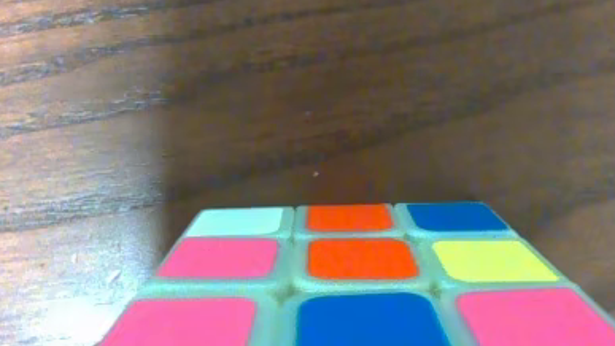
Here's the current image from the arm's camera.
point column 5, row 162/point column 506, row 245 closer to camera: point column 506, row 245
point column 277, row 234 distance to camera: 90 mm
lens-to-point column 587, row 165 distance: 99 mm
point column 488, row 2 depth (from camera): 93 mm
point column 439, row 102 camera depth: 97 mm
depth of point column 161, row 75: 98 mm
